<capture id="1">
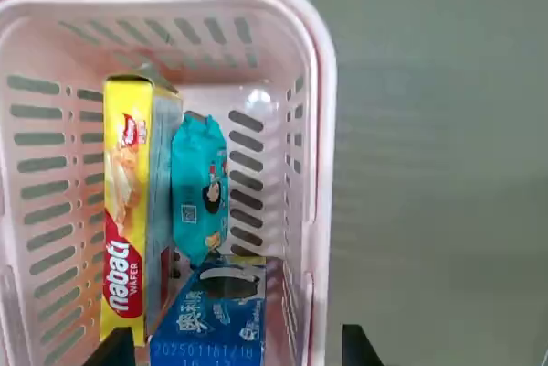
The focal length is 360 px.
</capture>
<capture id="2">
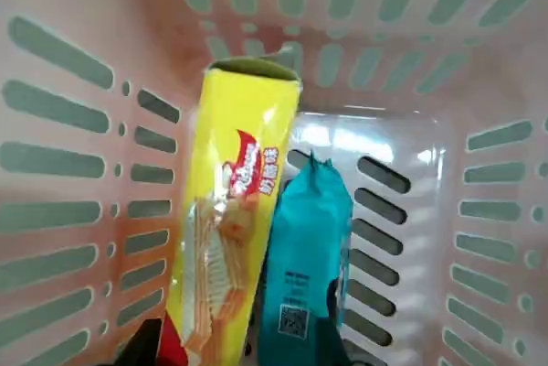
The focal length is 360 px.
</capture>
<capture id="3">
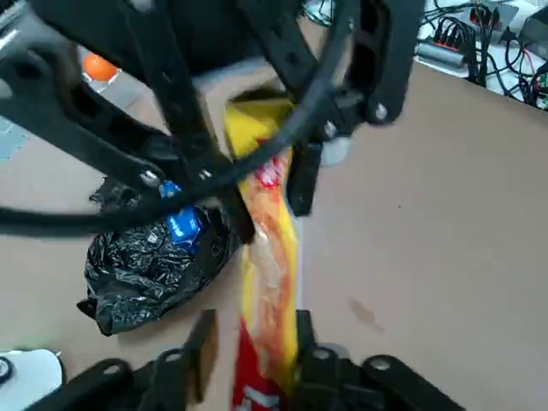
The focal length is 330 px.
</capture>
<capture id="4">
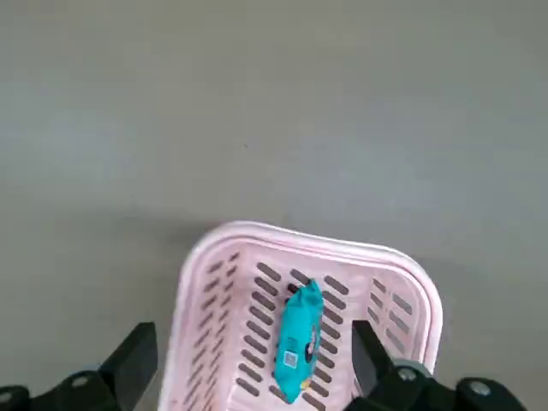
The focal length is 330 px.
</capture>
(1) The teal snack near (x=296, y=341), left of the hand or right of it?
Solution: right
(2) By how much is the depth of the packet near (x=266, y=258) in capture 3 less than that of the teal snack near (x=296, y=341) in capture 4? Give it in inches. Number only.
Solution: 9.4
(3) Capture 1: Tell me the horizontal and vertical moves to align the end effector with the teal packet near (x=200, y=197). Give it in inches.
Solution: left by 1.6, up by 1.7
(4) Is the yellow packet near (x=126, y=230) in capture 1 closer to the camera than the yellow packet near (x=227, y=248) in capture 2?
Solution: no
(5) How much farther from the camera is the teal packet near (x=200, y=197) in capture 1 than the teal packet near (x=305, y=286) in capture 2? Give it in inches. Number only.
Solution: 5.0
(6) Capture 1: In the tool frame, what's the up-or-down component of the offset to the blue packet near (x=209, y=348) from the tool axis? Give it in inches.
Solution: down by 0.8
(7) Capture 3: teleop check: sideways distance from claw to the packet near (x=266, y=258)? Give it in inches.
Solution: right by 0.2
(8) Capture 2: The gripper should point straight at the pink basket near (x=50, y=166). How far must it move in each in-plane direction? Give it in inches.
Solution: left by 2.1, up by 2.8
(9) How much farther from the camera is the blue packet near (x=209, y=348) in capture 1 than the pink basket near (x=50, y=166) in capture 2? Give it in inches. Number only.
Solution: 2.8
